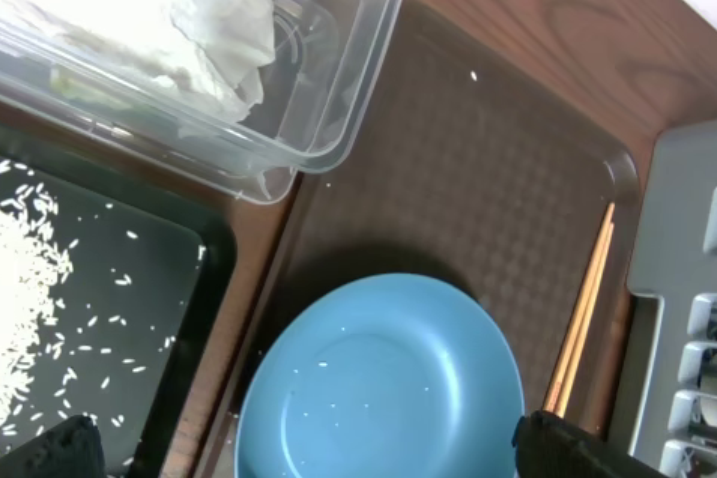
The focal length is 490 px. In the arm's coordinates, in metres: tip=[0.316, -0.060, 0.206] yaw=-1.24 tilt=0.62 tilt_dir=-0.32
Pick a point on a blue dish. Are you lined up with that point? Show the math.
Blue dish: at (384, 405)
Spot straight below the gripper: (162, 331)
Offset right in the image ~ 0.148 m
Offset up in the image ~ -0.054 m
Image right, in the arm's axes = (cos(yaw), sin(yaw)) = (cos(-1.24), sin(-1.24)) = (0.325, -0.946)
Image up, in the arm's axes = (-sin(yaw), cos(yaw)) = (0.946, 0.325)
Move = offset right * image right + offset up * image up = 0.148 * (0.325, -0.946) + (-0.054) * (0.946, 0.325) = (-0.003, -0.158) m
Goal = tip + move = (0.316, -0.060) + (-0.003, -0.158) = (0.313, -0.218) m
Distance to move = sqrt((-0.003)**2 + (-0.158)**2) = 0.158 m
Lined up (within 0.02 m)? 0.158 >= 0.02, so no
